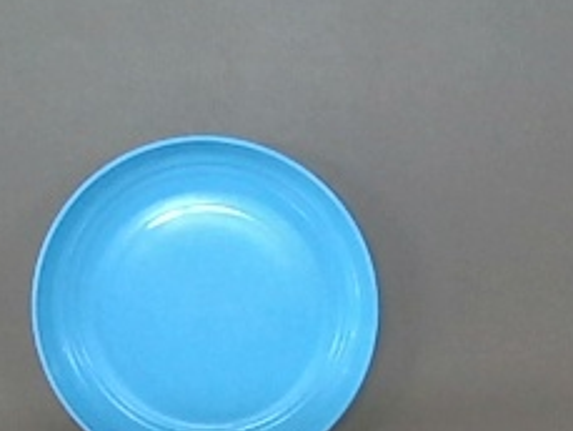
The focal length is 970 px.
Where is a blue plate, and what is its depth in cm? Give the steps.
Location: (206, 309)
Edges: (31, 308), (379, 308)
Size in the image = 379 - 31 = 348 px
Real size ≈ 19.8 cm
Distance = focal length · real size / size in the image = 970 · 19.8 / 348 = 55.2 cm
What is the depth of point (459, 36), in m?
0.554
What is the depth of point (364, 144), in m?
0.563
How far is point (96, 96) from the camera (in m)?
0.558
